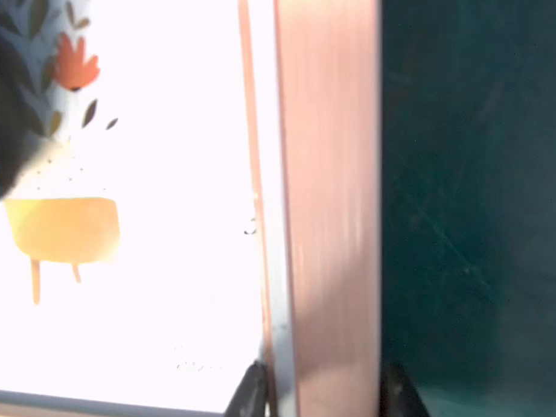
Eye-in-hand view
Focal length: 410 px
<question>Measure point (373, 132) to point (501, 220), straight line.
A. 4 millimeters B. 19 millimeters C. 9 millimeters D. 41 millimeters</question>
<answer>D. 41 millimeters</answer>
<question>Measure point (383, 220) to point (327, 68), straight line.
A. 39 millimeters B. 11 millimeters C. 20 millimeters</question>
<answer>A. 39 millimeters</answer>
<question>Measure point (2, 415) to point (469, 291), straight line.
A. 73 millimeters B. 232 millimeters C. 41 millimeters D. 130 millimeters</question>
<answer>D. 130 millimeters</answer>
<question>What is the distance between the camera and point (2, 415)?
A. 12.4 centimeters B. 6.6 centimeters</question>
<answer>A. 12.4 centimeters</answer>
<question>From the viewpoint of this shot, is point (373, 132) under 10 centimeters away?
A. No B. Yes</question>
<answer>B. Yes</answer>
